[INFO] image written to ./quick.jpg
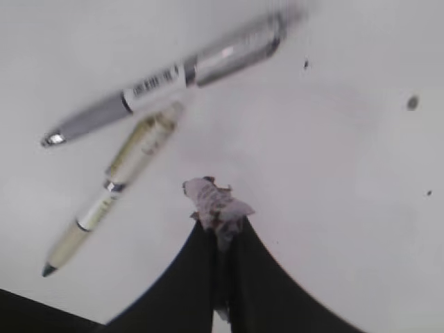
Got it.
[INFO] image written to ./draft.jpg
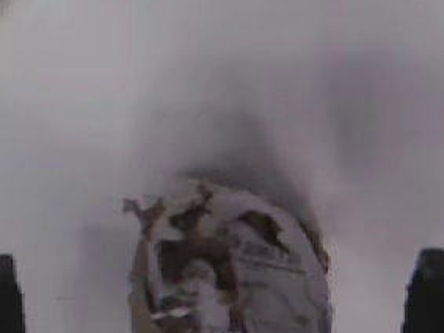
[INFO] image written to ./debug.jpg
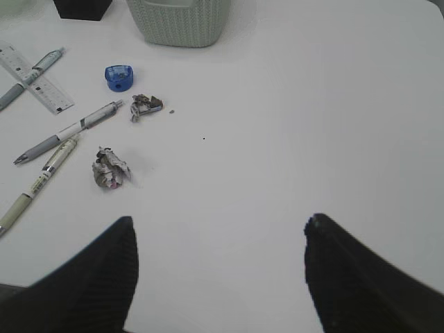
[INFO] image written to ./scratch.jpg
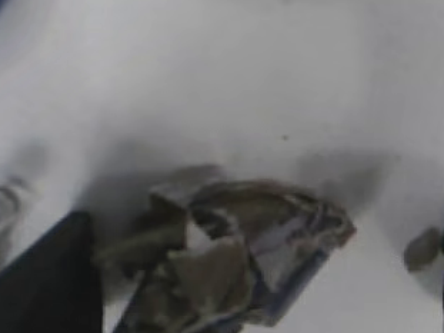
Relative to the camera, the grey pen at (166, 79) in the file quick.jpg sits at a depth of 167 mm.
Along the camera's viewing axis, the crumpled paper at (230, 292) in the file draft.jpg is 140 mm out.
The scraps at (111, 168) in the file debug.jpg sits 377 mm from the camera.
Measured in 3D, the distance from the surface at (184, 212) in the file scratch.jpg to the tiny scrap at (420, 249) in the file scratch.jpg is 42 mm.
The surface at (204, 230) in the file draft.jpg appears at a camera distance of 127 mm.
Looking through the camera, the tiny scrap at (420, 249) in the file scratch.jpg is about 121 mm away.
